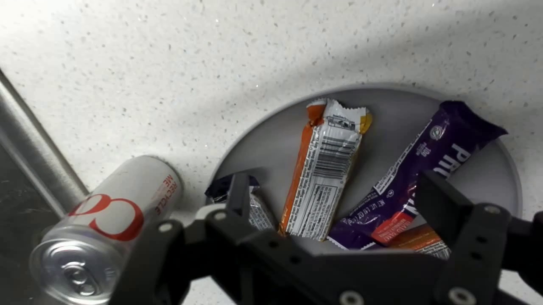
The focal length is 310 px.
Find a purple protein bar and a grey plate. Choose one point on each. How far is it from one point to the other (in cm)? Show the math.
Purple protein bar: pixel (457, 134), depth ≈ 20.7 cm
Grey plate: pixel (263, 153), depth ≈ 24.9 cm
Difference across the image ≈ 13.2 cm
Depth difference = 24.9 - 20.7 = 4.2 cm
Distance = √(difference across the image² + depth difference²) = √(13.2² + 4.2²) = 13.9 cm
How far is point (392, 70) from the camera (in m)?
0.222
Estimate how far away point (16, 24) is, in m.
0.222
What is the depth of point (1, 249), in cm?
42.9
